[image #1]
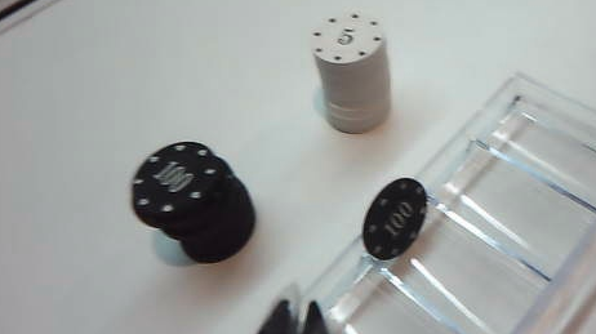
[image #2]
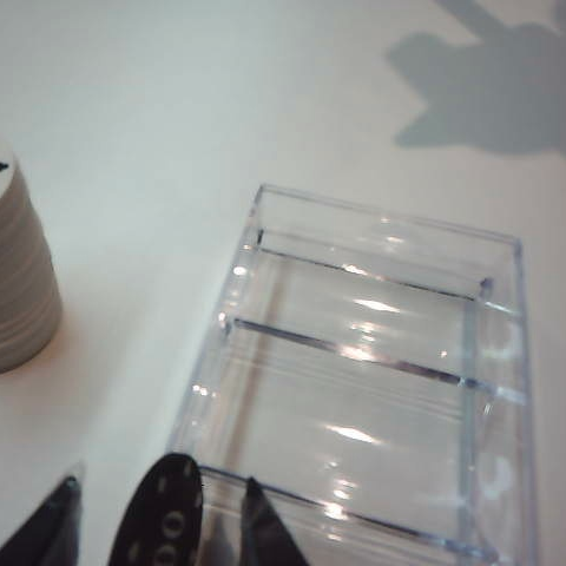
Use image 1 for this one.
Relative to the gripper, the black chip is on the right.
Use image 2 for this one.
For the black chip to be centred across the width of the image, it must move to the right.
